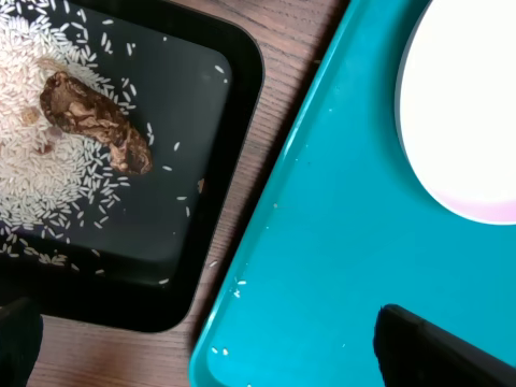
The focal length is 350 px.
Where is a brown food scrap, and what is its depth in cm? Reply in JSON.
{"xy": [97, 118], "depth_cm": 19.0}
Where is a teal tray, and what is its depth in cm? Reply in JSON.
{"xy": [337, 237], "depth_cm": 25.4}
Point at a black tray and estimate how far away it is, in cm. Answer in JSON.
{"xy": [186, 247], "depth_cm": 24.2}
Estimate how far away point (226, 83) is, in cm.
21.4
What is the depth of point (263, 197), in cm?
22.9
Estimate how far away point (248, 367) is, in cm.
28.2
